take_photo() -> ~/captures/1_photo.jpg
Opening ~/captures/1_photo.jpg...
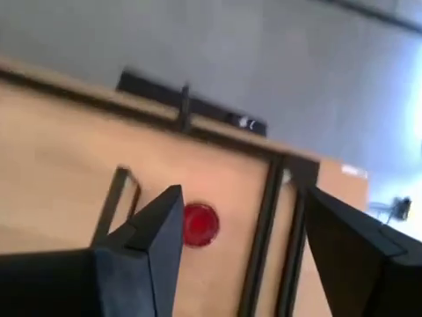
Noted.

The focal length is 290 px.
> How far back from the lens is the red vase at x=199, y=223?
0.39 m.
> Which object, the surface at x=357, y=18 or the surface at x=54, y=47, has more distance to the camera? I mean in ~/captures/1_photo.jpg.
The surface at x=357, y=18.
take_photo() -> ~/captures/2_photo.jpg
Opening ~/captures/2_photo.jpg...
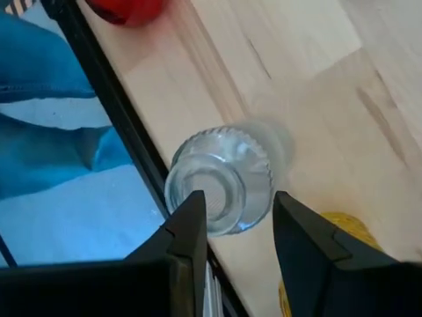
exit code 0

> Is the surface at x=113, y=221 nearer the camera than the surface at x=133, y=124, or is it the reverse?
The surface at x=133, y=124.
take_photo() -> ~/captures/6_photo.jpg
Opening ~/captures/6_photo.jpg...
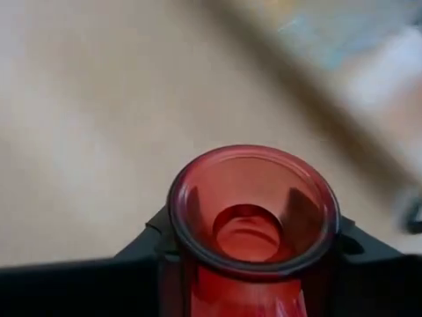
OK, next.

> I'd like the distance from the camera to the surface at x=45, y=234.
0.17 m.
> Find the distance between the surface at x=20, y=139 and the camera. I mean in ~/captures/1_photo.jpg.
0.41 m.
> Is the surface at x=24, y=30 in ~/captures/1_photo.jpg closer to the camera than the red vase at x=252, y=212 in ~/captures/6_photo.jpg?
No.
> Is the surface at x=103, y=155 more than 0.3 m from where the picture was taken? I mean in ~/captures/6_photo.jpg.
No.
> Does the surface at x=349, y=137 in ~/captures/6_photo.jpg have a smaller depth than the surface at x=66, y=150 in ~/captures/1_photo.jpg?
Yes.
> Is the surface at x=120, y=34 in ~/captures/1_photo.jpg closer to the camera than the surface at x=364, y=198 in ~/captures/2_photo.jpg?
No.
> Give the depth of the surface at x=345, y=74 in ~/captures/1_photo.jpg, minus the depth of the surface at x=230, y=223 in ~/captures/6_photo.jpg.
1.40 m.
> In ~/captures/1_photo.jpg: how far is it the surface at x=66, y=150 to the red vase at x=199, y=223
0.22 m.
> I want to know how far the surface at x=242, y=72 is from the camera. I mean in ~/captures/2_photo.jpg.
0.24 m.
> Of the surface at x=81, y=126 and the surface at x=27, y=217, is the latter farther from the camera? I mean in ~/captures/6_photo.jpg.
No.
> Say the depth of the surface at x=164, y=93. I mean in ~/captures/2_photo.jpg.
0.27 m.
